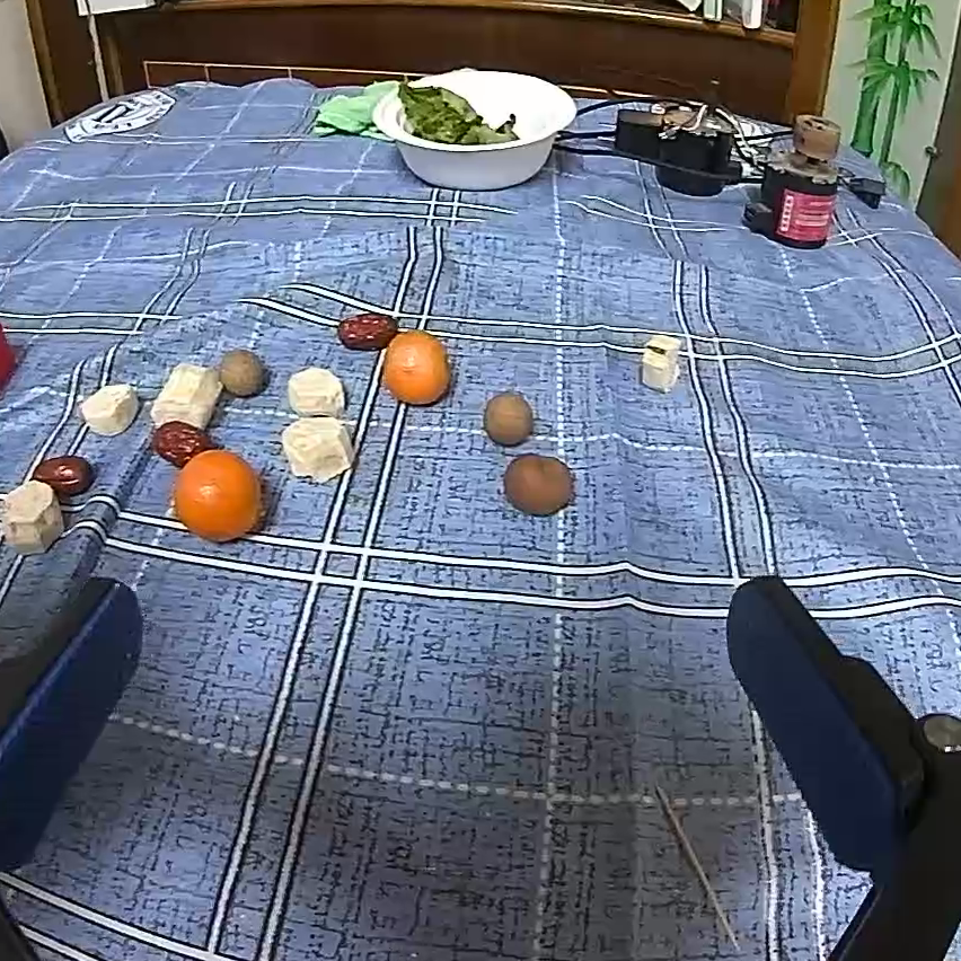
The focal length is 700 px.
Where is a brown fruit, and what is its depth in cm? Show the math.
Location: (537, 486)
Edge pixels: (503, 485), (574, 485)
Span in pixels = 574 - 503 = 71 px
Real span: about 2.5 cm
Distance = focal length * real span / span in pixels = 700 * 2.5 / 71 = 24.6 cm
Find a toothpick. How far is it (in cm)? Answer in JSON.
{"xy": [712, 898], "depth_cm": 13.6}
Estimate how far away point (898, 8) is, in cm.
63.6
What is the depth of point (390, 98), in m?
0.48
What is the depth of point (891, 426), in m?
0.27
